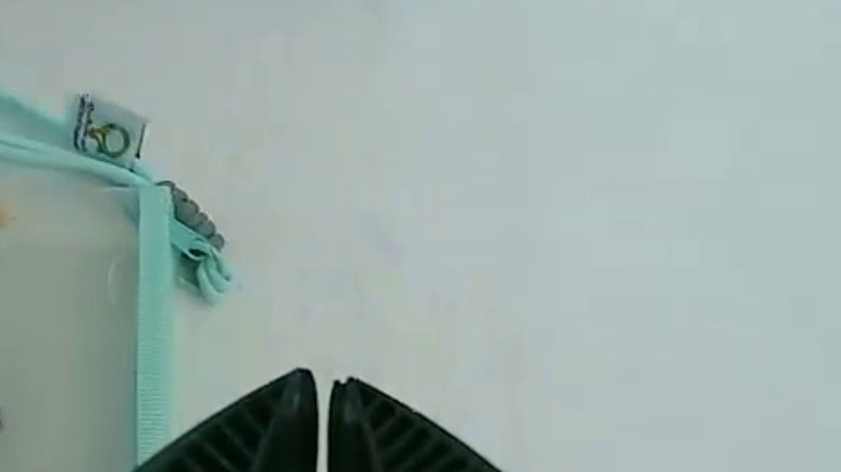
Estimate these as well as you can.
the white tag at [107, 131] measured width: 27 mm.
